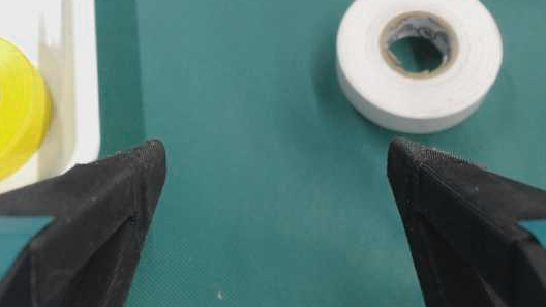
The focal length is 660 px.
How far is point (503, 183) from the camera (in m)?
0.123
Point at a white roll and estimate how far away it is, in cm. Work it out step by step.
Position in the image: (425, 7)
Opposite edges: (337, 55), (502, 55)
Apparent size = 502 − 337 = 165 px
Real size ≈ 7.6 cm
Distance = focal length × real size ÷ apparent size = 660 × 7.6 ÷ 165 = 30.4 cm
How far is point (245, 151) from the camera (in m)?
0.315
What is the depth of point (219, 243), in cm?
29.8
